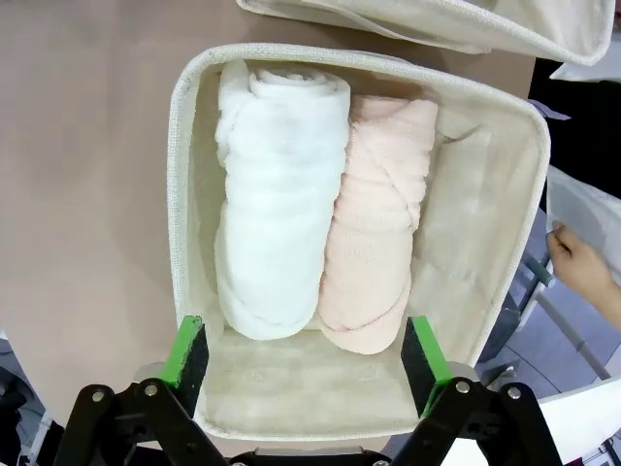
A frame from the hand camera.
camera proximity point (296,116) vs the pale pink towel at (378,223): point (296,116)
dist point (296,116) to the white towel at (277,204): 51 millimeters
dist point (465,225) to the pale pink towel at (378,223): 105 millimeters
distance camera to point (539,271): 1345 millimeters
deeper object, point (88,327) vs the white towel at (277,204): point (88,327)
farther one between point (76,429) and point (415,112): point (415,112)
